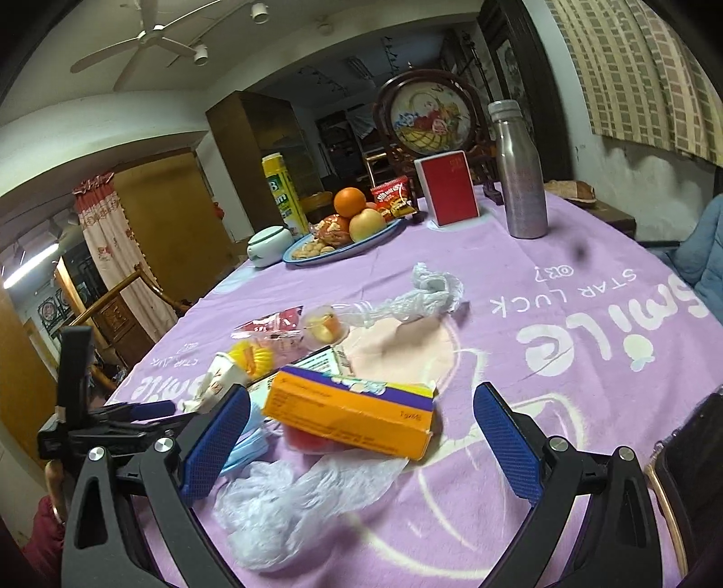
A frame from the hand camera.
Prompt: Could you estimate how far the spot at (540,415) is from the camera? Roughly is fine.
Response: 6 in

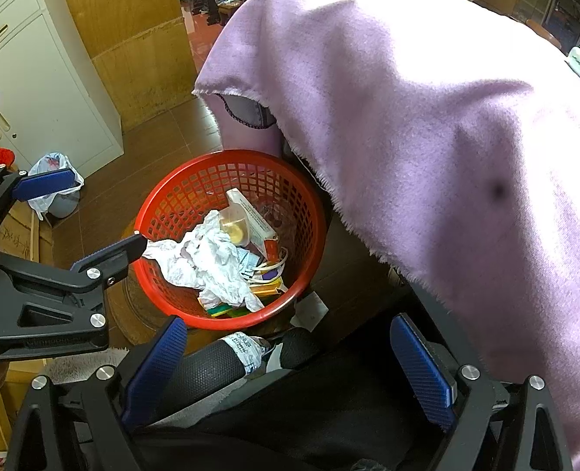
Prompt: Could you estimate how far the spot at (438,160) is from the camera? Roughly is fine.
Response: 3 in

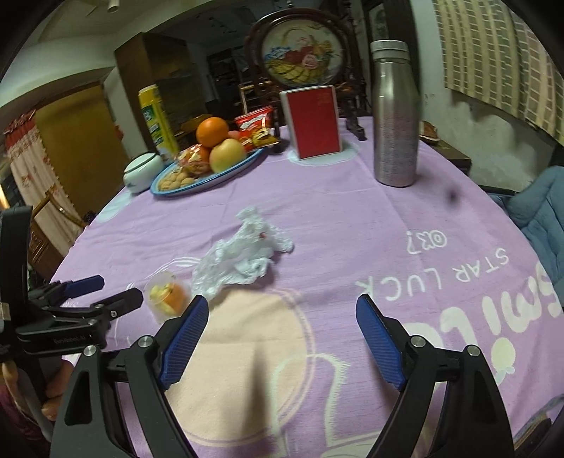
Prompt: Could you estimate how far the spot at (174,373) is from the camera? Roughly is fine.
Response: 3 in

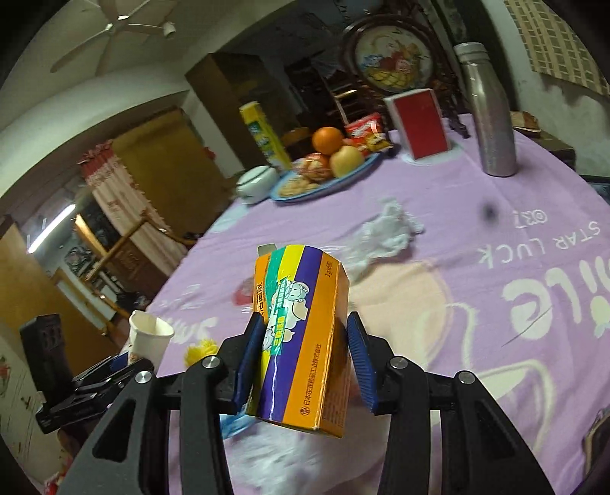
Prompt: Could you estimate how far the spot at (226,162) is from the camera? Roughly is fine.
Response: 98 in

